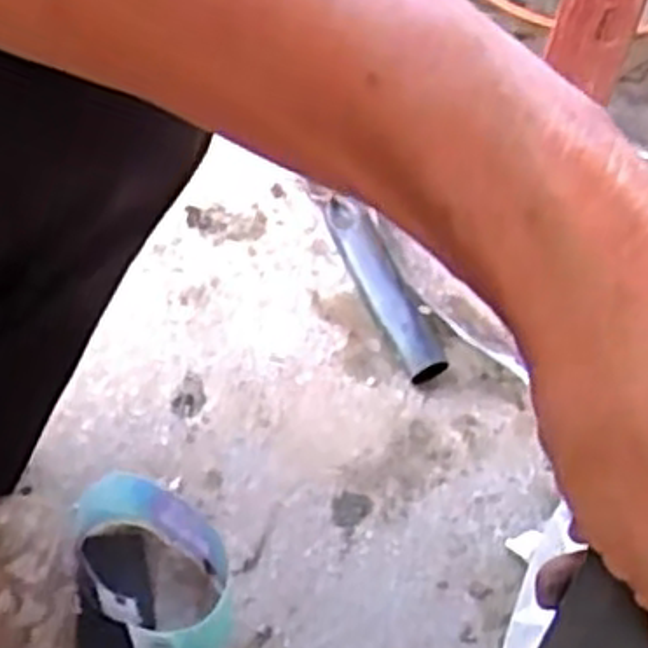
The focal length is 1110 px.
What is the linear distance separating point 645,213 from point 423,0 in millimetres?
55

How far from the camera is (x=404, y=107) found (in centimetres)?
19.7

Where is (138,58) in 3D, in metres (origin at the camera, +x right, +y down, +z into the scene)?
(-0.036, -0.052, 0.218)

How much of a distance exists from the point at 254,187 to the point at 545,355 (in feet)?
1.437

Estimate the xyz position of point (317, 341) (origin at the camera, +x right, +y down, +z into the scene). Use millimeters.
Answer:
(-4, 9, 574)

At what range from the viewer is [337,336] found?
57.5 centimetres

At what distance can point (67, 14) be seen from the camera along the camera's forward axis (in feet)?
0.705

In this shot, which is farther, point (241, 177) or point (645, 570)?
point (241, 177)

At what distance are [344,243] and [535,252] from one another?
412 millimetres

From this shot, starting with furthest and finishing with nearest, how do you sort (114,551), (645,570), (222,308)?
(222,308)
(114,551)
(645,570)

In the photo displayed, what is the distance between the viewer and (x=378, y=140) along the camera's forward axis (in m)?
0.202

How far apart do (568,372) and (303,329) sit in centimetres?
38.6

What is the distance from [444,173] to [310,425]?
14.10 inches

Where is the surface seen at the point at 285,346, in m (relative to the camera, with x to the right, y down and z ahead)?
(-0.020, 0.012, 0.572)

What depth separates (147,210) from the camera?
0.319m

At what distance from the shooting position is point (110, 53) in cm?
22.0

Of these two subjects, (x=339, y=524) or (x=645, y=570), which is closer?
(x=645, y=570)

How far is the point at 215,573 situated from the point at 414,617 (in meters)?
0.092

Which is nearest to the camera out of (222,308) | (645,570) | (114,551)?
(645,570)

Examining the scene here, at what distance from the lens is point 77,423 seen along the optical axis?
54.4 centimetres

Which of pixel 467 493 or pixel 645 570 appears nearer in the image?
pixel 645 570

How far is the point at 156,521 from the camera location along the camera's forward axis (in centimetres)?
50.9

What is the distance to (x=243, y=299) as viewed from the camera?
58.7cm
